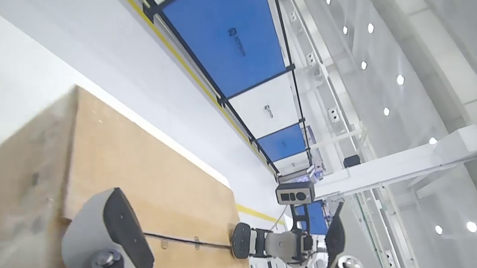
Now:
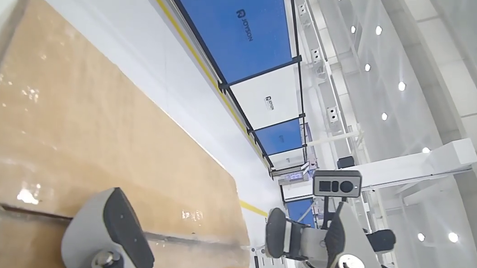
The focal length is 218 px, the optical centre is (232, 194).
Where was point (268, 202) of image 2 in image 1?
[275, 208]
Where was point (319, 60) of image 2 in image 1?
[314, 63]
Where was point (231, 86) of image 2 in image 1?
[230, 100]
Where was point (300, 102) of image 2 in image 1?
[299, 108]
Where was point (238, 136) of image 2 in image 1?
[241, 146]
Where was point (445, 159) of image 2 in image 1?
[452, 148]
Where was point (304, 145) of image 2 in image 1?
[307, 148]
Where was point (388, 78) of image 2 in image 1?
[386, 74]
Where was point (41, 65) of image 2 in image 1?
[90, 135]
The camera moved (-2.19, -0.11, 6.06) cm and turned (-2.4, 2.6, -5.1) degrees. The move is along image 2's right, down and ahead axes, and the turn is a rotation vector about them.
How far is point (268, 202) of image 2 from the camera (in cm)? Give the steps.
In image 1: (275, 208)
Lens distortion: small
Without the rotation = (275, 208) rotated by (2.4, -2.6, 5.1) degrees = (264, 202)
Shift in x = 264 − 268 = -4 px, too small to triangulate
Depth ≈ 437.7 cm
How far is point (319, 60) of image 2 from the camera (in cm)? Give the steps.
In image 1: (314, 63)
Lens distortion: small
Without the rotation = (314, 63) rotated by (2.4, -2.6, 5.1) degrees = (317, 60)
Shift in x = 317 − 319 = -2 px, too small to triangulate
Depth ≈ 548.7 cm
